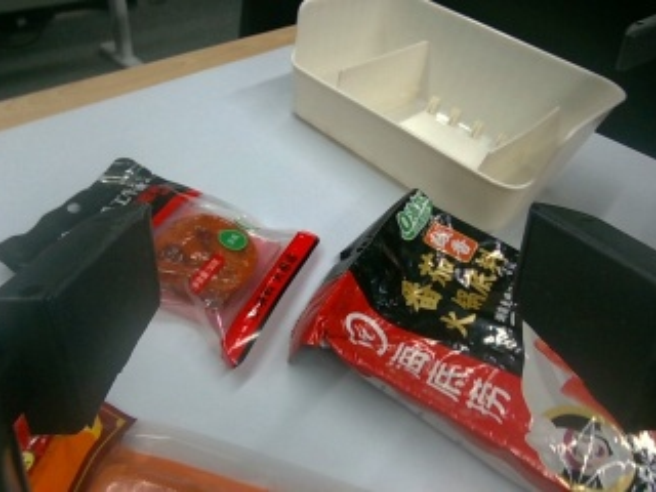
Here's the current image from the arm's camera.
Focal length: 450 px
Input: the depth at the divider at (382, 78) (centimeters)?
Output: Approx. 39.6 centimeters
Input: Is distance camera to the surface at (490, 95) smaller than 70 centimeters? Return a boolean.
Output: True
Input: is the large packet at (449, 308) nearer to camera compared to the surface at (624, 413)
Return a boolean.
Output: False
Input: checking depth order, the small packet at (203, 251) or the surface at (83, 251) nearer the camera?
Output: The surface at (83, 251)
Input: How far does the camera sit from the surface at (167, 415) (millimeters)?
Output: Approx. 205 millimeters
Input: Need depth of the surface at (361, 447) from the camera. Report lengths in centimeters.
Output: Approx. 21.2 centimeters
